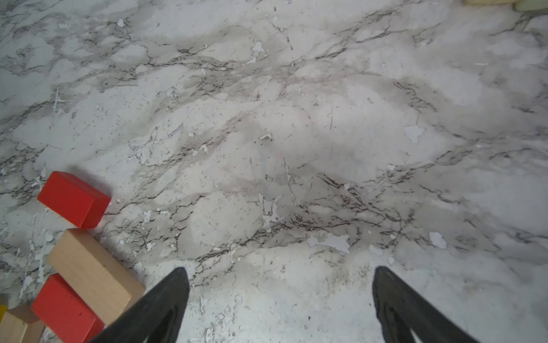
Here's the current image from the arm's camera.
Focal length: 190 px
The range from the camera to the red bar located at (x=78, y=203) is 0.178 meters.
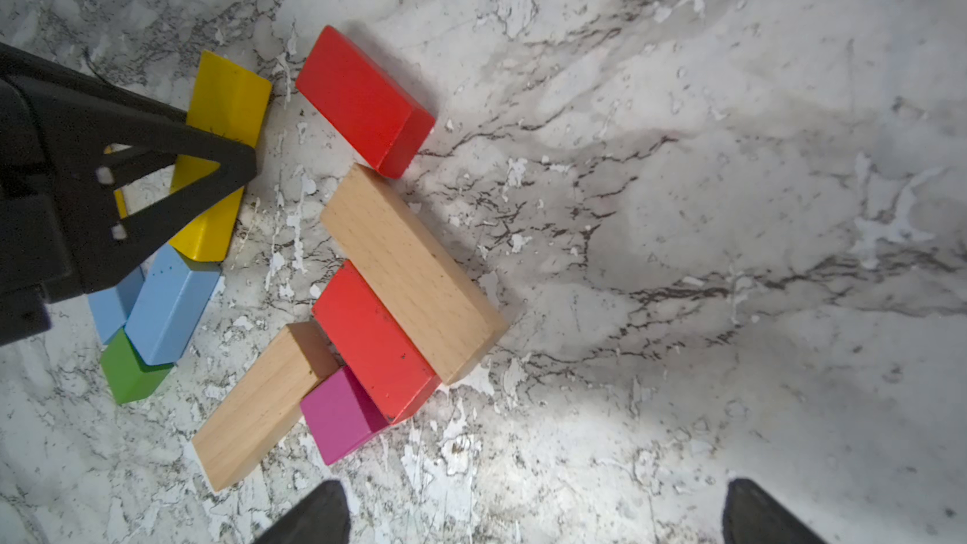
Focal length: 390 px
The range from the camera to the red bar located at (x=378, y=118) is 0.156 meters.
